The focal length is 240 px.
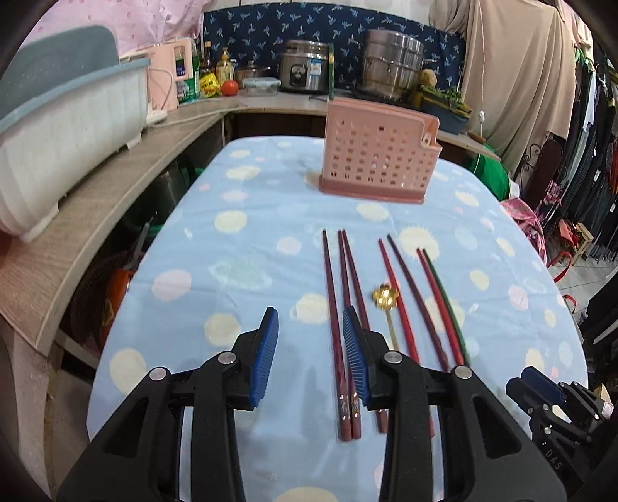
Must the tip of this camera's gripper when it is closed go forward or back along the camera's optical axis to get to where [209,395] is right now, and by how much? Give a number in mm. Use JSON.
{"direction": "back", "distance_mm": 73}

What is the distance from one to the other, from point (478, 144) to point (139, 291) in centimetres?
122.5

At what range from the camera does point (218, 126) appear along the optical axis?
657 mm

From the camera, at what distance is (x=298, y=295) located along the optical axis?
9.22 inches

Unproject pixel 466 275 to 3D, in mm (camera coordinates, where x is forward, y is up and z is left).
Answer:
(267, -33, -210)

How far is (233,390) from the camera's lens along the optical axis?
6.5cm

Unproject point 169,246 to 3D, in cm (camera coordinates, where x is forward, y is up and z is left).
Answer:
(26.4, 0.5, 17.8)

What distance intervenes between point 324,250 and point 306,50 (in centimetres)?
94.2

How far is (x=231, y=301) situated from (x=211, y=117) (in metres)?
0.463

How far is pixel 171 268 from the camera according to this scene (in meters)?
0.240

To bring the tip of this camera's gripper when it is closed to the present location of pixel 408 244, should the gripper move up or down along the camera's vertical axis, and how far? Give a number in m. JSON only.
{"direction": "up", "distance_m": 0.043}

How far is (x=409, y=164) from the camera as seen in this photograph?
32.4cm

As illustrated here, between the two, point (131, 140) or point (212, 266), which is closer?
point (212, 266)

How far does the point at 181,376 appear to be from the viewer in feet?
0.228

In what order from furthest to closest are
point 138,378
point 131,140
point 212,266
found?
point 131,140, point 212,266, point 138,378

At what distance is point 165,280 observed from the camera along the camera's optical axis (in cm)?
22.9

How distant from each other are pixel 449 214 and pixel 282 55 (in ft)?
3.120

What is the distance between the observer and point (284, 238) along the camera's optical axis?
29.0 cm

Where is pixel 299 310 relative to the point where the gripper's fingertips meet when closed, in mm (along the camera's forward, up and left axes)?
(92, -23, 10)

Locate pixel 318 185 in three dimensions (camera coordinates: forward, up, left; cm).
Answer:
(38.5, 10.8, -1.4)

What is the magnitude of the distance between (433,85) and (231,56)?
106.7cm

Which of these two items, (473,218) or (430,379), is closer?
(430,379)

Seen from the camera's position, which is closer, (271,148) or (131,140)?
(131,140)

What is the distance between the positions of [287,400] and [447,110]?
1016 millimetres

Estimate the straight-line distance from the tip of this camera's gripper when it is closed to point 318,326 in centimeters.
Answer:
8.9

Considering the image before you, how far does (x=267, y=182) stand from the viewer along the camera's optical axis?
0.380 m

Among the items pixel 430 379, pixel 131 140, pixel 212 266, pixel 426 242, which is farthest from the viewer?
pixel 131 140
